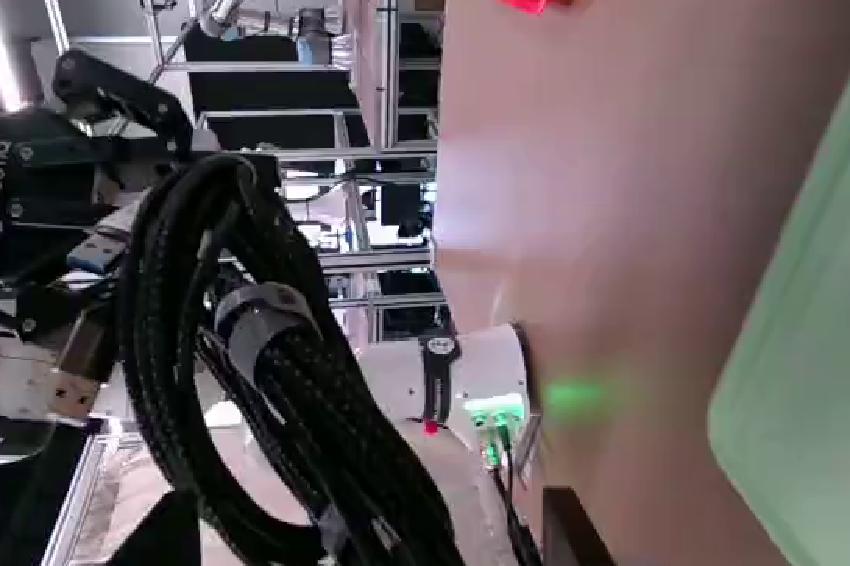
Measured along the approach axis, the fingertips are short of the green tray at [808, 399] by twenty centimetres.
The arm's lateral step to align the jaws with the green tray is twenty-five centimetres right.
